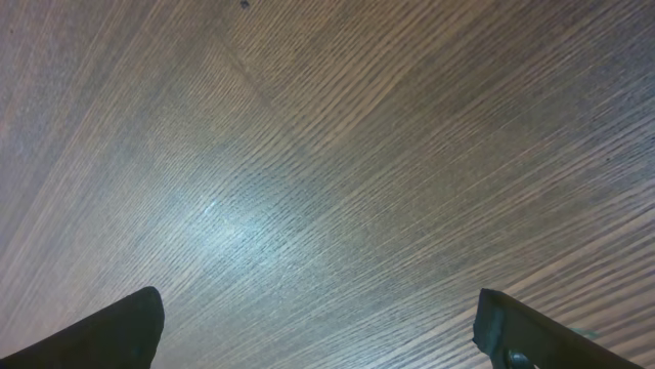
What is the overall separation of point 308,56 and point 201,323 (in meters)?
0.21

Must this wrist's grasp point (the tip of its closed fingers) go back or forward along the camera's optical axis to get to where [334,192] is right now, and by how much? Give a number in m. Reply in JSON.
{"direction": "forward", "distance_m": 0.104}

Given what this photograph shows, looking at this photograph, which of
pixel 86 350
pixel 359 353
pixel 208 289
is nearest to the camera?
pixel 86 350

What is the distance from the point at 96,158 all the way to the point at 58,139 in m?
0.04

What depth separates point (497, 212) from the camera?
0.17 metres

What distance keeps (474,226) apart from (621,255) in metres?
0.07

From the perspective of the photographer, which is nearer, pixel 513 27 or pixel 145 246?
pixel 513 27

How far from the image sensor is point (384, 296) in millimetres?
203

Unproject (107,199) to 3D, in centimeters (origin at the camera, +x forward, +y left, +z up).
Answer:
(26.2, 17.2, -1.3)

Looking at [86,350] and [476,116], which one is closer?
[86,350]

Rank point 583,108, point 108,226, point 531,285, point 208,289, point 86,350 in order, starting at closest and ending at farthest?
1. point 86,350
2. point 583,108
3. point 531,285
4. point 208,289
5. point 108,226

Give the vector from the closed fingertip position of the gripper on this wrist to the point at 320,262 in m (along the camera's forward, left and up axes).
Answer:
(0.117, 0.002, -0.016)

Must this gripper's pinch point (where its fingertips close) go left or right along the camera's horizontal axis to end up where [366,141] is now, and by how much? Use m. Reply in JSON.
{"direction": "right", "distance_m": 0.024}

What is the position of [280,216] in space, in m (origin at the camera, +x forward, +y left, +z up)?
(0.214, 0.028, -0.021)

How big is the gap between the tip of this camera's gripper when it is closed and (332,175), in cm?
10.9

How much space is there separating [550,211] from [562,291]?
43mm

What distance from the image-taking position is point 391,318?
204 millimetres

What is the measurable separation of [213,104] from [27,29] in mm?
173

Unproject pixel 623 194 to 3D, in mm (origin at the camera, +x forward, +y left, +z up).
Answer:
(152, -139, -5)

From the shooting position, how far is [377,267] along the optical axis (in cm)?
20.0

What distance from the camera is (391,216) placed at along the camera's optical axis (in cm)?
19.0

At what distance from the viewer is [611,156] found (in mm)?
151

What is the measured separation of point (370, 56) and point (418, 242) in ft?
0.34

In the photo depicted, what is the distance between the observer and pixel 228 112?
21.0 cm

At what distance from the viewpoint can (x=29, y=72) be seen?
10.23 inches

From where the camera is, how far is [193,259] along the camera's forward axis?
246 mm
